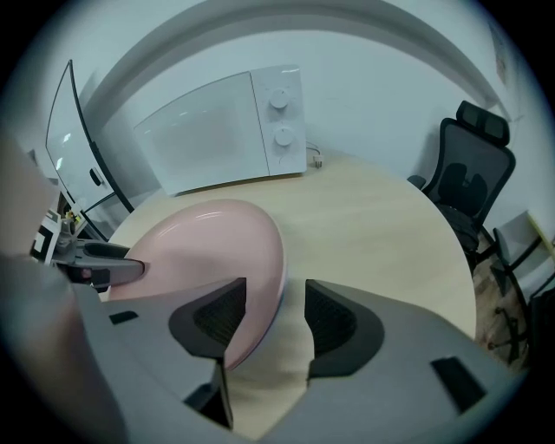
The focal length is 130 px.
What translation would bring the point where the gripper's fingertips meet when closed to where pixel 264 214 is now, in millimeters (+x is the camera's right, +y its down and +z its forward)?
(-7, -57, 52)

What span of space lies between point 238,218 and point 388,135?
2.866ft

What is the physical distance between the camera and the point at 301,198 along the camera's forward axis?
0.27m

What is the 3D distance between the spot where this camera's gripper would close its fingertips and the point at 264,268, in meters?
0.03

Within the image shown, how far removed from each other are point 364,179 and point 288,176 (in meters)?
0.20

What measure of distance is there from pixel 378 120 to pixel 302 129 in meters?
0.62

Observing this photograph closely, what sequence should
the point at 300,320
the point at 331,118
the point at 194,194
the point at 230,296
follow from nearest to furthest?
the point at 230,296 → the point at 300,320 → the point at 194,194 → the point at 331,118

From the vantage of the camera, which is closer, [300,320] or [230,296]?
[230,296]

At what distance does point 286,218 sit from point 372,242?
145 millimetres

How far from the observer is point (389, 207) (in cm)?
21.3

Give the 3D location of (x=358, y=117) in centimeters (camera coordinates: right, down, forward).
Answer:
(40.5, -49.7, 48.9)

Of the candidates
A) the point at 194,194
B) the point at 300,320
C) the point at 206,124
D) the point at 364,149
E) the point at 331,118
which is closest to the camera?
the point at 300,320

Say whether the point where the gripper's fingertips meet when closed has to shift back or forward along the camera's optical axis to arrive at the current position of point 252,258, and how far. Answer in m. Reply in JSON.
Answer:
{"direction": "forward", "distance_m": 0.040}

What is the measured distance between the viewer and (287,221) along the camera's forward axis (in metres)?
0.23

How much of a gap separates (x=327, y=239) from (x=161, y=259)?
0.26m

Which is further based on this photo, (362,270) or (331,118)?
(331,118)

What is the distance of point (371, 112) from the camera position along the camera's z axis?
0.46m

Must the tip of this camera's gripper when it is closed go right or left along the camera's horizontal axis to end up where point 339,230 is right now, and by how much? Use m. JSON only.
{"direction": "right", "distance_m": 0.107}

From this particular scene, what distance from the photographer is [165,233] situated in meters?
0.18

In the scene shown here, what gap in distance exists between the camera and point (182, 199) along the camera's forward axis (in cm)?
34.9

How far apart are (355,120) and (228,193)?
685mm

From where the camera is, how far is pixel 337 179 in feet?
0.99

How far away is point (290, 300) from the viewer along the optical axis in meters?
0.14

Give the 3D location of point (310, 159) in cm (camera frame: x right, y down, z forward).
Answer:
(11.0, -19.1, 40.3)

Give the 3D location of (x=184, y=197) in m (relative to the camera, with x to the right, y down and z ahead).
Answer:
(-0.286, -0.064, 0.354)

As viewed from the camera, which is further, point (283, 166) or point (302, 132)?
point (283, 166)

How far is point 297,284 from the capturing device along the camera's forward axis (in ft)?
0.49
